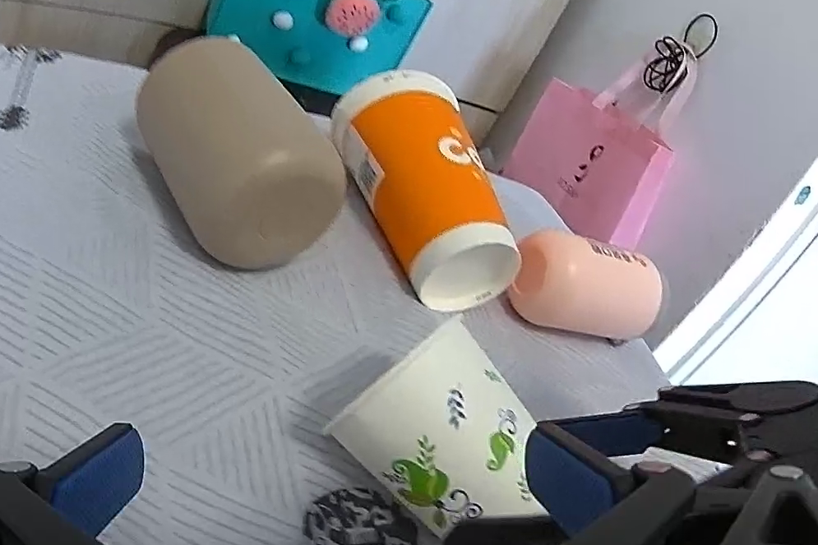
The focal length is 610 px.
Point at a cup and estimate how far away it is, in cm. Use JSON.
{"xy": [438, 430], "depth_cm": 18.8}
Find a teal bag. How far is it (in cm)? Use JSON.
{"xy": [329, 14], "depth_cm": 76.8}
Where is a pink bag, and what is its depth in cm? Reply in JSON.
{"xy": [598, 163], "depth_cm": 95.1}
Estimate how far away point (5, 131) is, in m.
0.280
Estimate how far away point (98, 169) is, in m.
0.290
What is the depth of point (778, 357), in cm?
94.5
